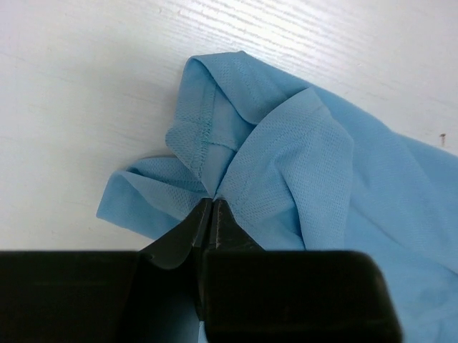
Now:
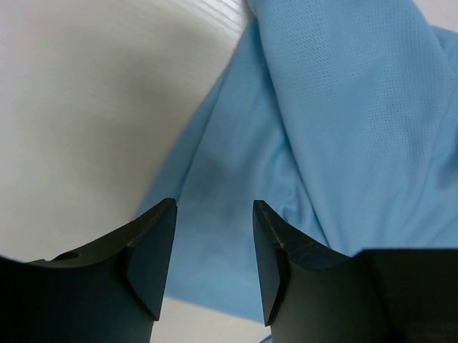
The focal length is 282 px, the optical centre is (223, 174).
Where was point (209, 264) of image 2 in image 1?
hidden
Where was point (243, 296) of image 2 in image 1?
hidden
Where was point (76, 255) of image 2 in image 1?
on the gripper
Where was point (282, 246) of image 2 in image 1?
on the gripper
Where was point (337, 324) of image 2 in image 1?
on the gripper
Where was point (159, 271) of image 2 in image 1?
on the gripper
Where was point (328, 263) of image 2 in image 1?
on the gripper
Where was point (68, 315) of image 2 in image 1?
on the gripper
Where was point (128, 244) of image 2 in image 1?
on the gripper
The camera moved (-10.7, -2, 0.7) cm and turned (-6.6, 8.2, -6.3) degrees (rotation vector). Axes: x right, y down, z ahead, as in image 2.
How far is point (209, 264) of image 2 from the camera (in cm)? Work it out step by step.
Match in image 1: hidden, so can't triangulate
Depth ~ 23.1 cm
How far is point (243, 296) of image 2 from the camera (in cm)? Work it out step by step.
Match in image 1: hidden, so can't triangulate
Depth ~ 25.3 cm
